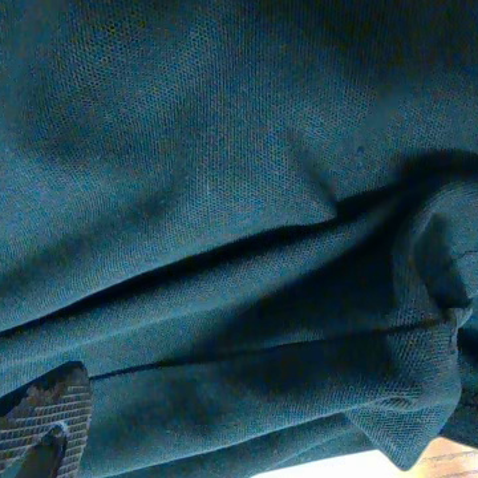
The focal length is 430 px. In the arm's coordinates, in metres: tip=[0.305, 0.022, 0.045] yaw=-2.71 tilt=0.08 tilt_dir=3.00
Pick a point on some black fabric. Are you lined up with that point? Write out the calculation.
Black fabric: at (251, 201)
Spot straight below the gripper: (289, 273)
Error right in the image ~ -0.012 m
Error up in the image ~ 0.025 m
Image right, in the arm's axes = (cos(yaw), sin(yaw)) = (cos(-2.71), sin(-2.71)) = (-0.908, -0.418)
Image up, in the arm's axes = (-sin(yaw), cos(yaw)) = (0.418, -0.908)
Move = error right * image right + error up * image up = -0.012 * (-0.908, -0.418) + 0.025 * (0.418, -0.908) = (0.021, -0.018) m
Target = tip + move = (0.305, 0.022) + (0.021, -0.018) = (0.326, 0.004) m
Length of the move = sqrt(0.021**2 + (-0.018)**2) = 0.028 m
Lined up (within 0.02 m)? 0.028 >= 0.02, so no
